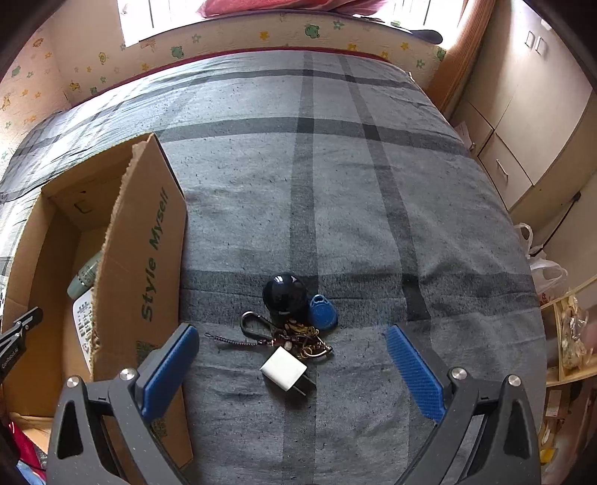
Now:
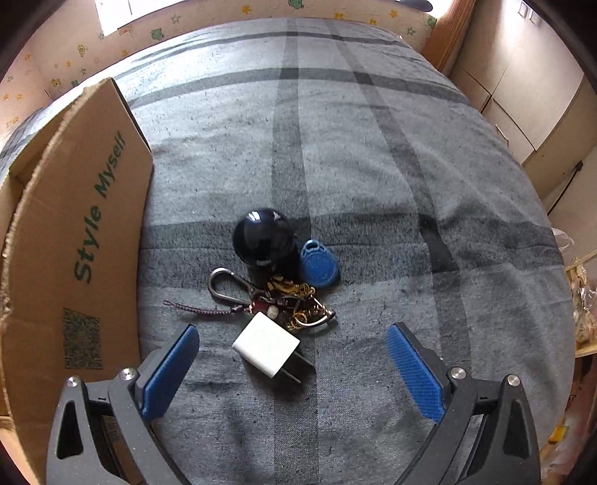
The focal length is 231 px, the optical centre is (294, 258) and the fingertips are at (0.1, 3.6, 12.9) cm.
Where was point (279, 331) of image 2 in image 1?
[292, 359]
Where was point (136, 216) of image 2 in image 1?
[177, 260]
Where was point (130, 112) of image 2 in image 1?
[170, 167]
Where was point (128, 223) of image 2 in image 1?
[173, 268]
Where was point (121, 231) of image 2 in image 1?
[168, 275]
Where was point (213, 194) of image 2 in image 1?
[243, 250]
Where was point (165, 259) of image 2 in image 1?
[204, 299]
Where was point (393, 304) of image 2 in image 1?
[375, 343]
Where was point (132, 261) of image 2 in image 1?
[176, 298]
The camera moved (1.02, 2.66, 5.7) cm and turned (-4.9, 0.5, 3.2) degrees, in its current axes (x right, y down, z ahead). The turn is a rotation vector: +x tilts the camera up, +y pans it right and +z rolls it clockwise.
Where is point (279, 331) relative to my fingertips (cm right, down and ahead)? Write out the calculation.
Same point in image 1: (292, 359)
Lens distortion: too large to triangulate
Estimated depth ≈ 12.2 cm
Right of the camera = (x − centre x) × depth ÷ focal length = (279 − 294) × 12.2 ÷ 231 = -0.8 cm
Down from the camera = (y − centre y) × depth ÷ focal length = (331 − 258) × 12.2 ÷ 231 = 3.9 cm
Offset = (right, down, depth) − fingertips = (-0.8, 3.9, 12.2) − (0.1, 3.6, 12.9) = (-0.9, 0.3, -0.7) cm
Would closing now pinch that exact spot? yes
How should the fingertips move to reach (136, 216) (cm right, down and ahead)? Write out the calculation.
Same point in image 1: (177, 260)
Lens distortion: too large to triangulate
Estimated depth ≈ 15.9 cm
Right of the camera ≈ -13.3 cm
Down from the camera ≈ -3.6 cm
Offset = (right, down, depth) − fingertips = (-13.3, -3.6, 15.9) − (0.1, 3.6, 12.9) = (-13.4, -7.2, 3.0) cm
Would closing now pinch that exact spot? no
